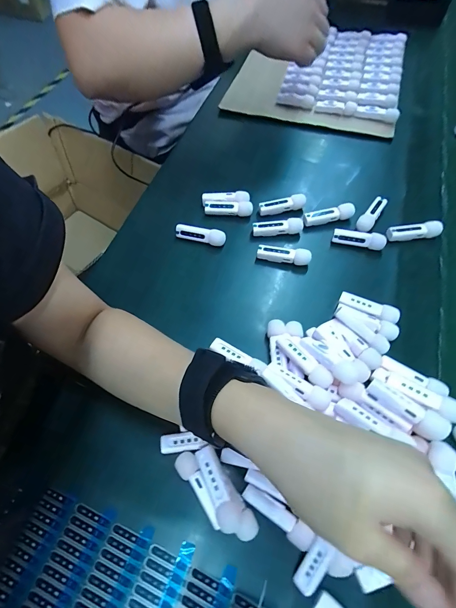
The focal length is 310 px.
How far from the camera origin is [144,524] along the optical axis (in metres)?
0.242

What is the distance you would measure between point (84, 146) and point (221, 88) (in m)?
0.345

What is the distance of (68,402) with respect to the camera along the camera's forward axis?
0.271 meters

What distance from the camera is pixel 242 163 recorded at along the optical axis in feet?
1.828

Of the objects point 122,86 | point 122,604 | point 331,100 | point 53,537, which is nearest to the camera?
point 122,604

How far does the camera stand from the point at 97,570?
0.223 metres

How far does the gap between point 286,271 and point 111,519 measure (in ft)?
1.048

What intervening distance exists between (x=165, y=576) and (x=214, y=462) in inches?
3.67

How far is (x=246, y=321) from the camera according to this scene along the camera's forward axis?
0.356 meters

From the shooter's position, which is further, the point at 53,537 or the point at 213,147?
the point at 213,147

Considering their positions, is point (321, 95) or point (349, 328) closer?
point (349, 328)

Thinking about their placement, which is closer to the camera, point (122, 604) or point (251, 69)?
point (122, 604)

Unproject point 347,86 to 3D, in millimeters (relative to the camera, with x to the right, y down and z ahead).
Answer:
(208, -376, 579)

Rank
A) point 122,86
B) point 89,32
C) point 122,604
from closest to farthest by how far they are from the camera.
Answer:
point 122,604, point 89,32, point 122,86

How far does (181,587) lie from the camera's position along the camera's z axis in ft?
0.719

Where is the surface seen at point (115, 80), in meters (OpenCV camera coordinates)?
(-0.155, -0.302, 0.440)

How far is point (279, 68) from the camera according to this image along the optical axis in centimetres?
46.6

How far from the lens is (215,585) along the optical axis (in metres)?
0.218

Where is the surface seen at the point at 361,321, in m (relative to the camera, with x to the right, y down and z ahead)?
(0.140, 0.021, 0.330)

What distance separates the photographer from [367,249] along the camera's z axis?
0.402 meters

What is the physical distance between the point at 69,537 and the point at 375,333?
339mm

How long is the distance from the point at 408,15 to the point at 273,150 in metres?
0.502

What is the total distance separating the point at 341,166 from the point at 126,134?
18.84 inches
